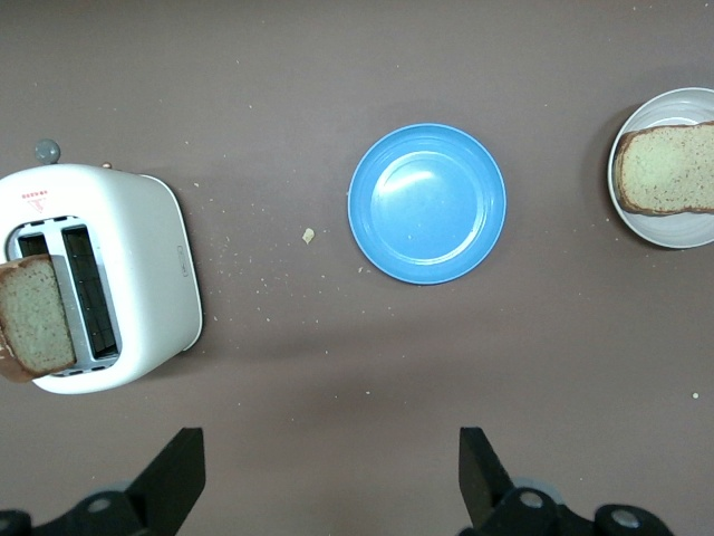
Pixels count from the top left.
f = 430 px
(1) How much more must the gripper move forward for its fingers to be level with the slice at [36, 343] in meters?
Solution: 0.207
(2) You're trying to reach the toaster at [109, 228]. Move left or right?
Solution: left
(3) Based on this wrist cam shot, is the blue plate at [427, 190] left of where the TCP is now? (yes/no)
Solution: No.
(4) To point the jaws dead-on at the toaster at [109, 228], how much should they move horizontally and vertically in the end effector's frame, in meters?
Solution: 0.226 left, 0.083 up
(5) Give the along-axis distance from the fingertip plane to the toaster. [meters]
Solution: 0.247
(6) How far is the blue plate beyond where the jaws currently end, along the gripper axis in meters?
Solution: 0.401
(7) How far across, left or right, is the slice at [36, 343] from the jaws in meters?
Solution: 0.272 left
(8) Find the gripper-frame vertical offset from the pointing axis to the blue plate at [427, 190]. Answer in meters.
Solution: 0.133 up
